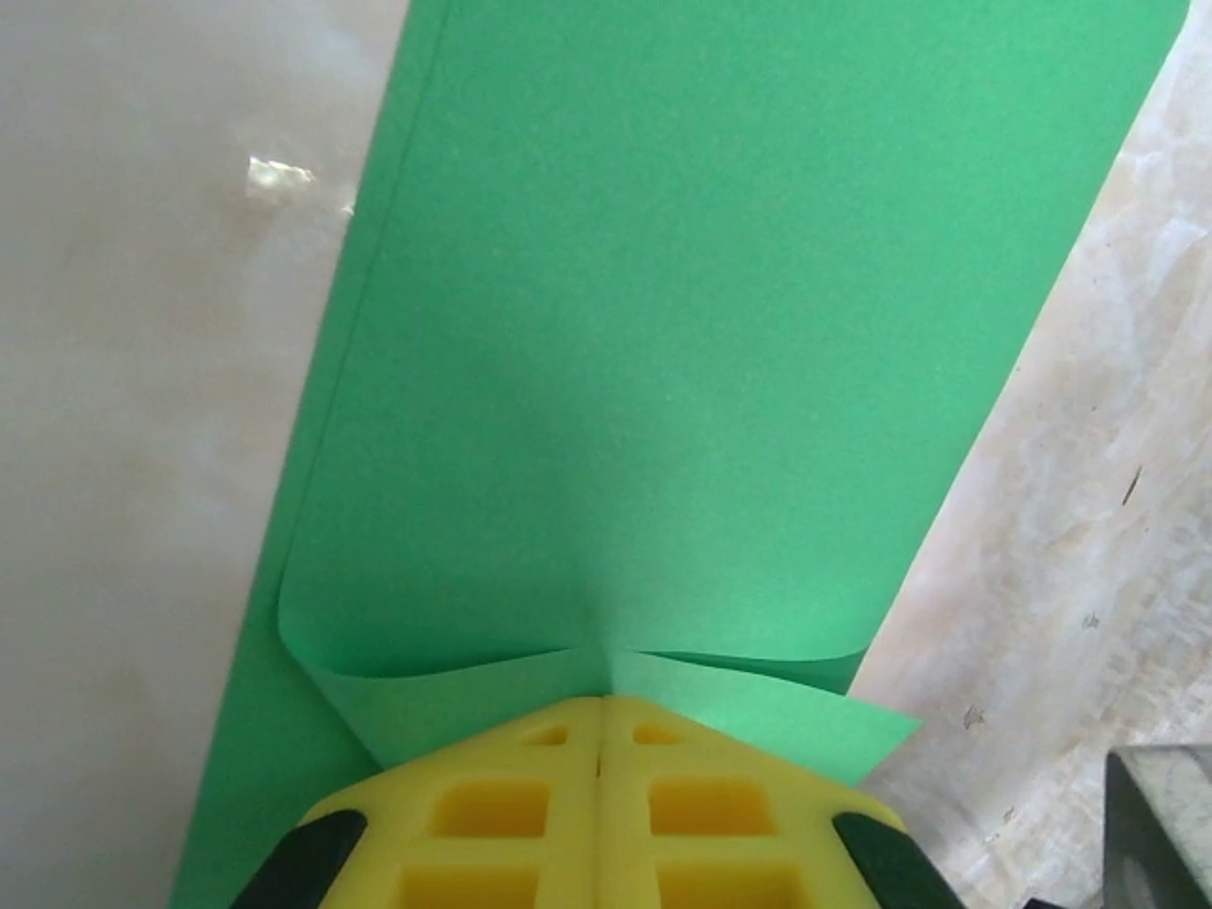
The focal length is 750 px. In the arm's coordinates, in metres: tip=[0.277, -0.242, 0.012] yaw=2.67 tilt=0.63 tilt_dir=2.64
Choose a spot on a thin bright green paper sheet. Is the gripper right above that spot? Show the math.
Thin bright green paper sheet: at (695, 273)
Where the gripper would land: (599, 732)
Offset right in the picture ≈ 0.011 m
Offset up in the picture ≈ 0.056 m
Picture right, in the arm's axes = (cos(yaw), sin(yaw)) = (cos(2.67), sin(2.67)) = (-0.891, 0.454)
Picture up, in the arm's axes = (-sin(yaw), cos(yaw)) = (-0.454, -0.891)
Move = offset right * picture right + offset up * picture up = 0.011 * (-0.891, 0.454) + 0.056 * (-0.454, -0.891) = (-0.035, -0.045) m
Goal = tip + move = (0.277, -0.242) + (-0.035, -0.045) = (0.242, -0.287) m
Distance to move = sqrt((-0.035)^2 + (-0.045)^2) = 0.057 m
Lined up (within 0.02 m)? 0.057 >= 0.02, so no
